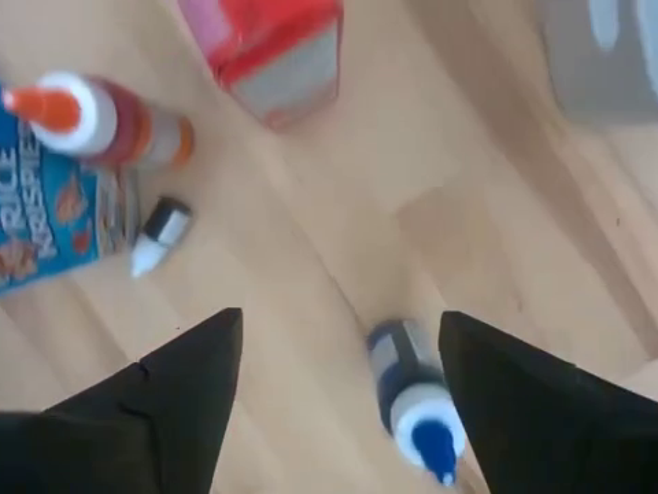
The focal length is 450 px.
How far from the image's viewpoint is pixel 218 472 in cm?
27.5

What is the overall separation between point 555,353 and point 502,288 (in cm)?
4.9

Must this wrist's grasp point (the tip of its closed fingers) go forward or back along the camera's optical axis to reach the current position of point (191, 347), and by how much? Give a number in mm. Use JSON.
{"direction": "back", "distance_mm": 30}

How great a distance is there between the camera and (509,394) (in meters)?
0.077

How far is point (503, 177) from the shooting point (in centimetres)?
24.6

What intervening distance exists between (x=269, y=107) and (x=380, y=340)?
0.132 metres

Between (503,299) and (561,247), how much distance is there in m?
0.042

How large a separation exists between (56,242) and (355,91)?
164mm

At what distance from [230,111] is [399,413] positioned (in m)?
0.177

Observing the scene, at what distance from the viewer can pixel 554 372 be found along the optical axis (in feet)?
0.240

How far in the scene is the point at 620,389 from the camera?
0.225ft

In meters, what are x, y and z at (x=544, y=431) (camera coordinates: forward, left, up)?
(0.068, -0.032, -0.028)

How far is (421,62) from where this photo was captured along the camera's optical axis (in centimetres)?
23.9

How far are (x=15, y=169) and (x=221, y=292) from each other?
127 mm

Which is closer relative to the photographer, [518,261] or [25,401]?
[518,261]

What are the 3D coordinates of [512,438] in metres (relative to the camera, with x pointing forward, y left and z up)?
(0.077, -0.031, -0.033)

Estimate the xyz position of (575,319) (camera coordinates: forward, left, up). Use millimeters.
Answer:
(256, -138, -41)

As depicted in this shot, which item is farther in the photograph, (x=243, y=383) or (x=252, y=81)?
(x=243, y=383)

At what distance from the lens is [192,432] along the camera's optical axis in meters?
0.073

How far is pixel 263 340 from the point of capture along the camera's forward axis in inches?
10.34

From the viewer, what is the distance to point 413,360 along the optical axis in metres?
0.196

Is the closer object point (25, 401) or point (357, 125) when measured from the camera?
point (357, 125)

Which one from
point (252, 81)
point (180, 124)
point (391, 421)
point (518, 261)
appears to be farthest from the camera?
point (518, 261)

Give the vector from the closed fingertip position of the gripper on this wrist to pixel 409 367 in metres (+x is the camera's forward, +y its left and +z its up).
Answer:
(0.082, -0.029, -0.032)

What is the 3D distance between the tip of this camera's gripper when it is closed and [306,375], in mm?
167

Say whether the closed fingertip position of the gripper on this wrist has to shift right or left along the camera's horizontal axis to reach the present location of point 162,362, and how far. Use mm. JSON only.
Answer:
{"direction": "left", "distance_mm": 33}

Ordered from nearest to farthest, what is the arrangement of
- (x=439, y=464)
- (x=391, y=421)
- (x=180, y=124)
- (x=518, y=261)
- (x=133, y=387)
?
(x=133, y=387) < (x=439, y=464) < (x=391, y=421) < (x=180, y=124) < (x=518, y=261)
